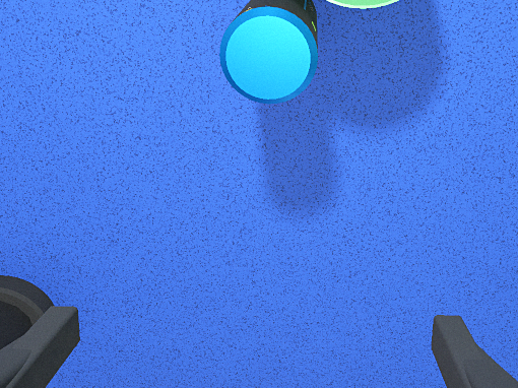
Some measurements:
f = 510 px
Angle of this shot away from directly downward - 29 degrees
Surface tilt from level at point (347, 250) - 0 degrees
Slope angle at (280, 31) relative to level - 0 degrees
